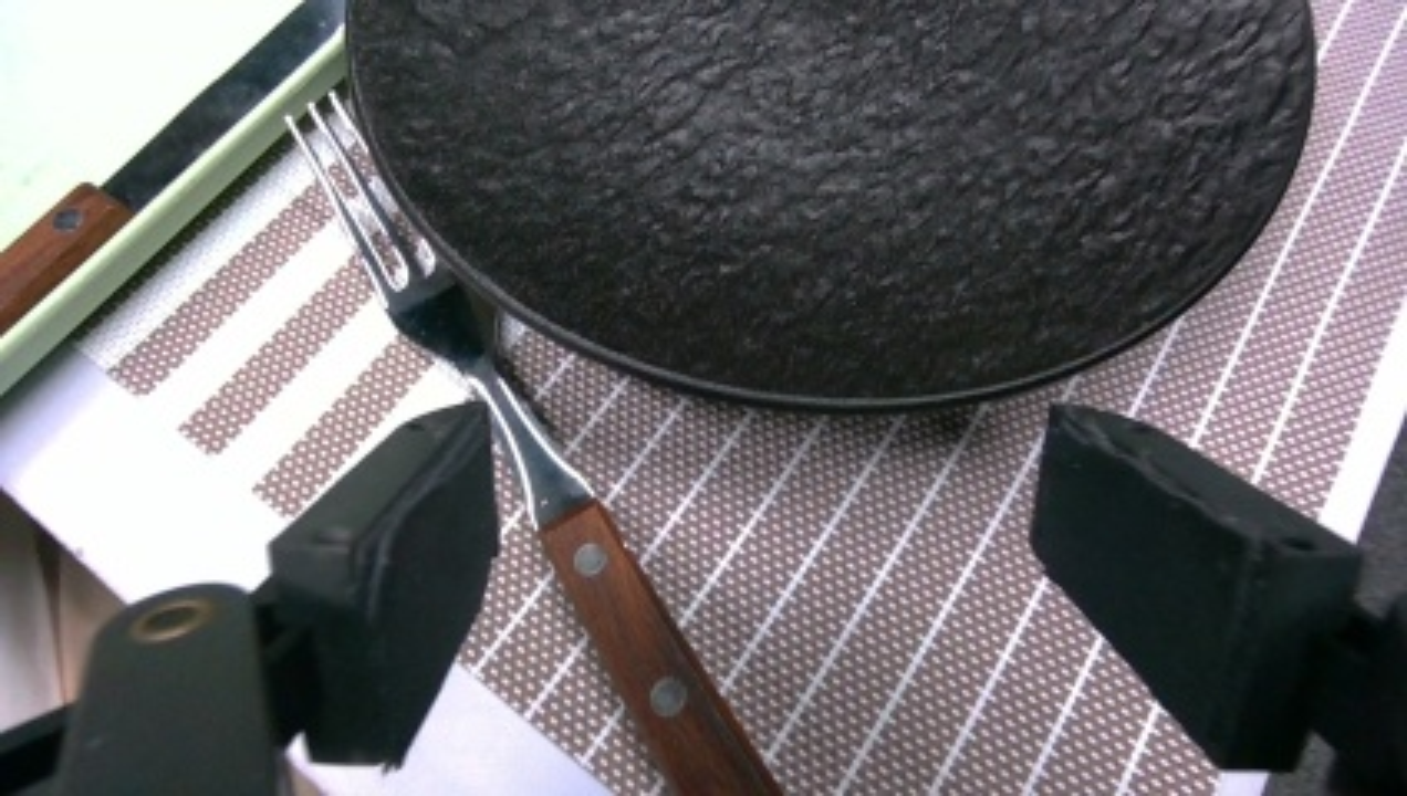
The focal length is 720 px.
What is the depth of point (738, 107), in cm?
16.5
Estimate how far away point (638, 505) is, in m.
0.142
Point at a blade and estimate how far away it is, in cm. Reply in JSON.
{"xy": [227, 101], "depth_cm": 16.8}
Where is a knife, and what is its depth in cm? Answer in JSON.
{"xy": [94, 210], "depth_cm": 15.2}
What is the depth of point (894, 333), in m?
0.134
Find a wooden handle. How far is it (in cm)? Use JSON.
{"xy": [695, 737], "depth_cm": 11.7}
